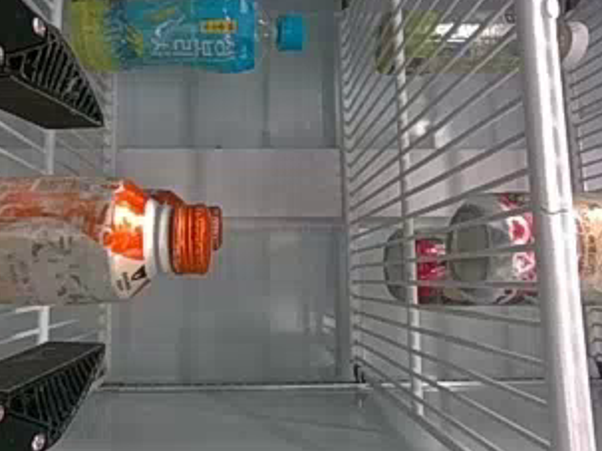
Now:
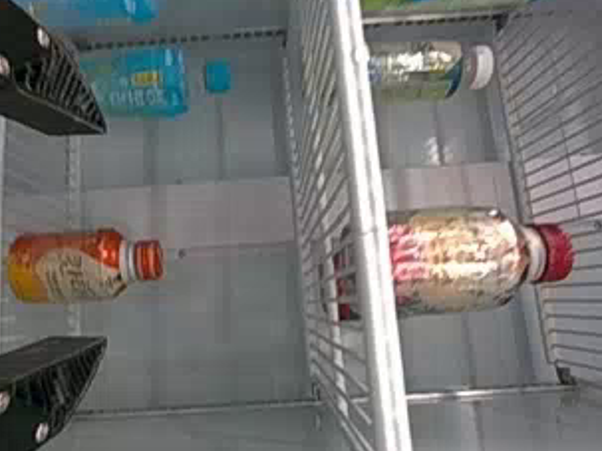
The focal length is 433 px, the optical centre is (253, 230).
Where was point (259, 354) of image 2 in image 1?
[296, 332]
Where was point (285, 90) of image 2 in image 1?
[338, 56]
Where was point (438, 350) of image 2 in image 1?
[476, 338]
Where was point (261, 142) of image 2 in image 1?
[309, 110]
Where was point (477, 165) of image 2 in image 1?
hidden
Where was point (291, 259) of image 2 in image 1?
[334, 236]
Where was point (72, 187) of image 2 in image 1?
[106, 144]
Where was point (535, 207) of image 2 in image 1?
hidden
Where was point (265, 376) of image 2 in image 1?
[302, 355]
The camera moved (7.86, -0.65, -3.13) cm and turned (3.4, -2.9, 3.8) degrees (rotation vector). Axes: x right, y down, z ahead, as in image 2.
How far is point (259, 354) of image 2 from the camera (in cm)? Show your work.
Same point in image 1: (296, 332)
Lens distortion: small
With the camera's turn undone = (296, 332) rotated by (-3.4, 2.9, -3.8) degrees = (327, 356)
Shift in x = 327 - 259 = 68 px
Pixels from centre = 327 - 253 = 74 px
Depth = (focal length * move right - pixels from centre * move ahead) / shift = (433 * 7.86 - 74 * (-3.13)) / 68 = (3403.38 - (-231.62)) / 68 = 3635 / 68 = 53.5 cm
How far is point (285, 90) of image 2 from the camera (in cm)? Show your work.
Same point in image 1: (338, 56)
Lens distortion: small
With the camera's turn undone = (338, 56) rotated by (-3.4, 2.9, -3.8) degrees = (348, 78)
Shift in x = 348 - 285 = 63 px
Pixels from centre = 348 - 253 = 95 px
Depth = (focal length * move right - pixels from centre * move ahead) / shift = (433 * 7.86 - 95 * (-3.13)) / 63 = (3403.38 - (-297.35)) / 63 = 3700.73 / 63 = 58.7 cm
